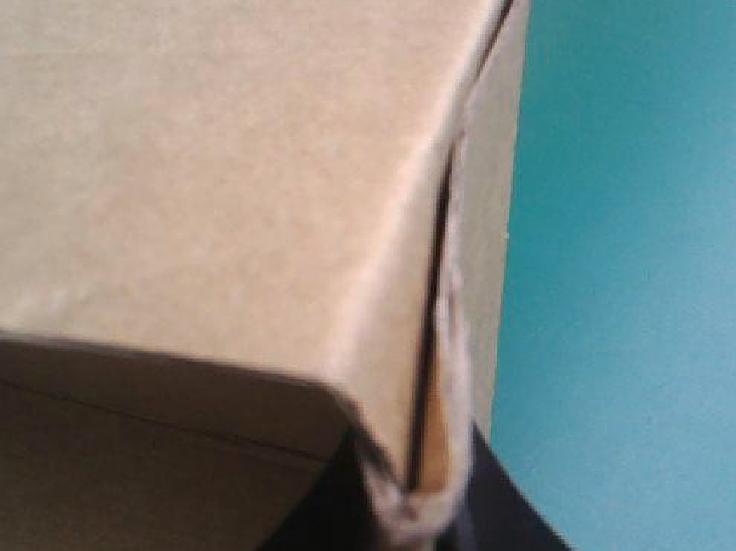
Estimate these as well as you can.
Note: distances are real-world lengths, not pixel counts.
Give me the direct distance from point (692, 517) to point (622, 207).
13.9 centimeters

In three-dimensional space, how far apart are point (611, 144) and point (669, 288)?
8.6 centimeters

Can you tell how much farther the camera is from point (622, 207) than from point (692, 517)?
8.4 centimeters

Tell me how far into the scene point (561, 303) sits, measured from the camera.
29.8 centimeters

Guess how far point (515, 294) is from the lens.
30.5 centimeters

